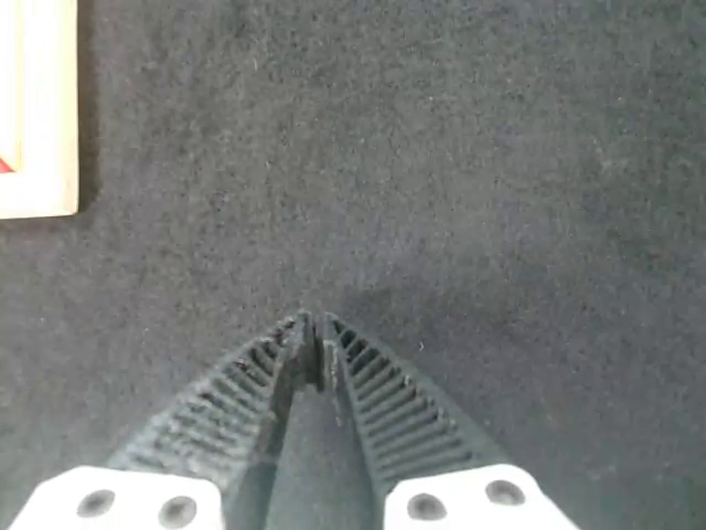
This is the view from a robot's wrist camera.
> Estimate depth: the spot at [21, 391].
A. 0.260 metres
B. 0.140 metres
B. 0.140 metres
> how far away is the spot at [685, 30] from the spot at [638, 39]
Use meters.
0.013 metres.
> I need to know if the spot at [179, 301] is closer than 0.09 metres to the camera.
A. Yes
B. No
B. No
